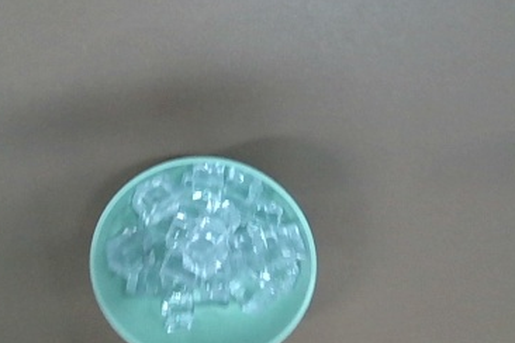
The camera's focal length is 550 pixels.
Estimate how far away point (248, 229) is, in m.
0.340
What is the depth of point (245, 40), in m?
0.346
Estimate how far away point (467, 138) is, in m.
0.362
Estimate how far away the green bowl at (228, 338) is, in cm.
32.8
